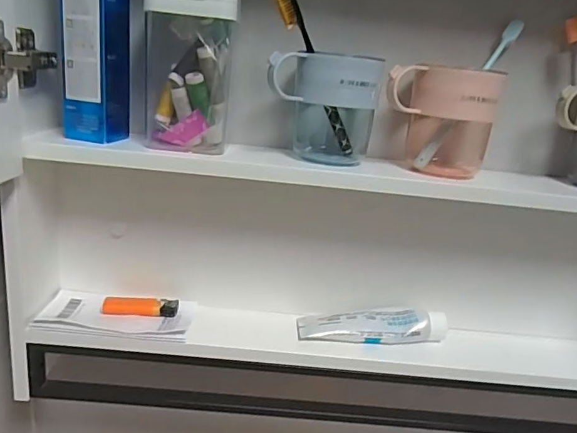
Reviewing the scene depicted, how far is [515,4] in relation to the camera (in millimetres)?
508

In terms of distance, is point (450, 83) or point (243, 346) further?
point (243, 346)

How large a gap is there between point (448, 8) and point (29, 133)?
45.6cm

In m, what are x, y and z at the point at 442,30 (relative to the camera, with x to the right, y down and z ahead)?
(0.173, -0.209, 0.550)

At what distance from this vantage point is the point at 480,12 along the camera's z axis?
52.6 cm

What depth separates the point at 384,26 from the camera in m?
0.57

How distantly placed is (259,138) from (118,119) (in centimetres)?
15.0

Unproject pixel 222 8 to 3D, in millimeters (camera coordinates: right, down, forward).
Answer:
(-57, -180, 418)

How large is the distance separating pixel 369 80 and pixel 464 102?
3.53 inches

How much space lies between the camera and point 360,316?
546 millimetres

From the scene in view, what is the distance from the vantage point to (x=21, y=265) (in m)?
0.47

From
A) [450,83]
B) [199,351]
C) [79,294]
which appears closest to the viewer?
[450,83]

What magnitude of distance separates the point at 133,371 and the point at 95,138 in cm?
43.2

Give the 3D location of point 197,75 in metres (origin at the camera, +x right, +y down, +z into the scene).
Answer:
(-0.085, -0.131, 0.449)

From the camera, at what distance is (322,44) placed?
0.59 m

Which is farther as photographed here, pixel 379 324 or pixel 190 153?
pixel 379 324

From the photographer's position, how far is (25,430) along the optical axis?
1.962 ft

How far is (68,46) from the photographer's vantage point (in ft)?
1.42

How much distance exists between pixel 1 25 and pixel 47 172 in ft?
0.57

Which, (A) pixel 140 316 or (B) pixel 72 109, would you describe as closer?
(B) pixel 72 109

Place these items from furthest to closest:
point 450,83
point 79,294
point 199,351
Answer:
point 79,294
point 199,351
point 450,83

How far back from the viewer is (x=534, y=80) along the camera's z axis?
0.54 meters

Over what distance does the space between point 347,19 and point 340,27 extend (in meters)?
0.01
